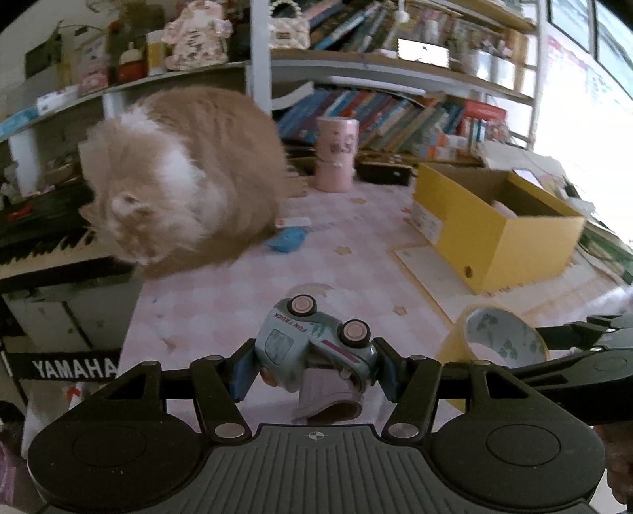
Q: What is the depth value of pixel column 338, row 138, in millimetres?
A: 570 mm from the camera.
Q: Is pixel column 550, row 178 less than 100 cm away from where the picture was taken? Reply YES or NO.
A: YES
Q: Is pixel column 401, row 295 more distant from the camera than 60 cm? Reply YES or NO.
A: NO
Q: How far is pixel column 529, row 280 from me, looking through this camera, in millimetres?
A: The camera is 380 mm from pixel column 529, row 280.
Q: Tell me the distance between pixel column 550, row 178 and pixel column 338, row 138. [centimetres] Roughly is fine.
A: Around 66 cm.
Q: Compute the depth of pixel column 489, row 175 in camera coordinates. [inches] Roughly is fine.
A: I'd say 19 in.
